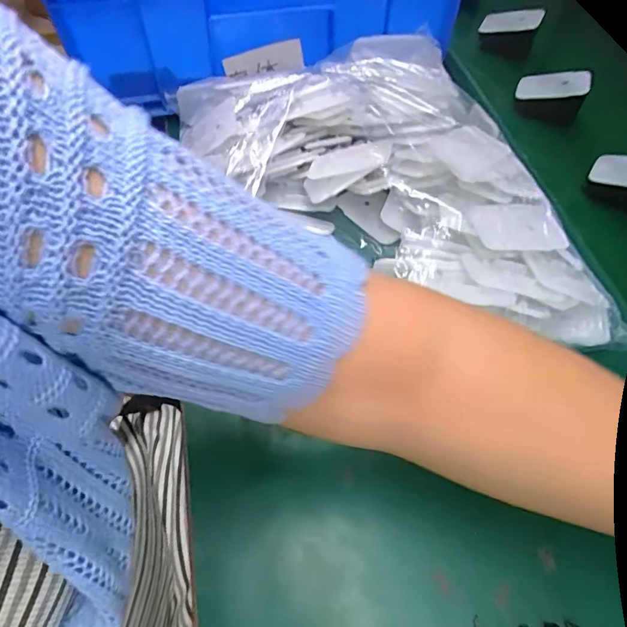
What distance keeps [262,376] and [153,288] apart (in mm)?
49

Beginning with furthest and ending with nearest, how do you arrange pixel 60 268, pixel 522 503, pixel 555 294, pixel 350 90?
pixel 350 90 > pixel 555 294 > pixel 522 503 > pixel 60 268

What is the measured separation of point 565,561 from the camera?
0.894 feet

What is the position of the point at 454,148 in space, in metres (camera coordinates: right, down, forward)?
(0.110, -0.128, 0.368)

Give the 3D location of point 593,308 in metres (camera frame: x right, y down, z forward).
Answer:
(0.201, -0.004, 0.337)

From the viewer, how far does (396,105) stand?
0.39m

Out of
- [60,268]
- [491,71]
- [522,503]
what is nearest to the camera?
[60,268]

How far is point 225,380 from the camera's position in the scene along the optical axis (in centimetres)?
16.2

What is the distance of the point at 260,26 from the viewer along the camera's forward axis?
0.44 meters

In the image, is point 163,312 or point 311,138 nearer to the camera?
point 163,312

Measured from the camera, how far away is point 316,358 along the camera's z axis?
167mm

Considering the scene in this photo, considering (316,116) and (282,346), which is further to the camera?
(316,116)

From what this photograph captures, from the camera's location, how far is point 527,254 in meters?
0.34

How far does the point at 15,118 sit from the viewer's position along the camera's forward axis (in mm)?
114

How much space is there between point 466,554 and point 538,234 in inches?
8.82

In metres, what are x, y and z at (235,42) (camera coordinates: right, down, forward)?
(-0.075, -0.260, 0.452)

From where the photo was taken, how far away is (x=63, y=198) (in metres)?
0.12

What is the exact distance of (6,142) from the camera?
11.4cm

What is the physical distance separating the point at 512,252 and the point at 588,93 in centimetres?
27.6

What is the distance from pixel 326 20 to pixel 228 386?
0.42 metres

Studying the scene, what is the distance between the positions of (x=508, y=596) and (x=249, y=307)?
0.23 metres

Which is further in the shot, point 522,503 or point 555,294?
point 555,294

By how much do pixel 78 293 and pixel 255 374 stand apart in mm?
61
